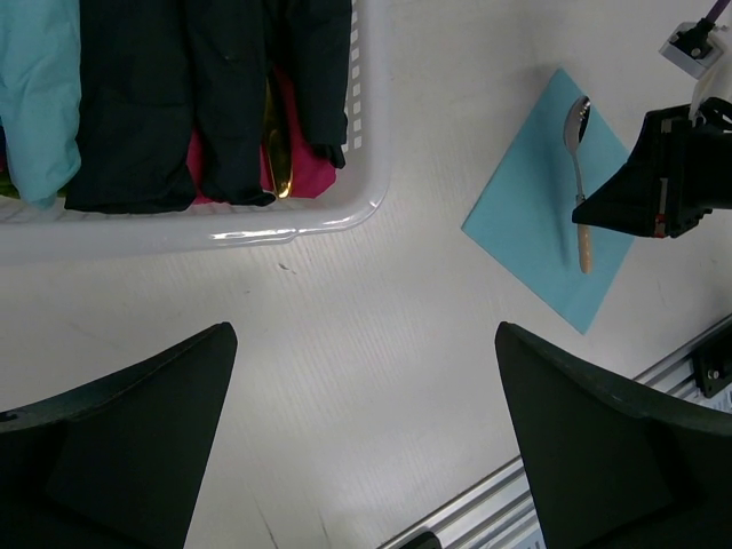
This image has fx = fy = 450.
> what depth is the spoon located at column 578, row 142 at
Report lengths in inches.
17.3 in
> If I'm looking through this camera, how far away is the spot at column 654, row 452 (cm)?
6.8 cm
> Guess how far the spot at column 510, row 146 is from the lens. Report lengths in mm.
426 mm
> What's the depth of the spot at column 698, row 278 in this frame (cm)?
56.2 cm
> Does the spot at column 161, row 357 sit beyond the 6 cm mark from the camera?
Yes
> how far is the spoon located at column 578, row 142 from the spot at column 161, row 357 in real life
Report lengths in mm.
446 mm
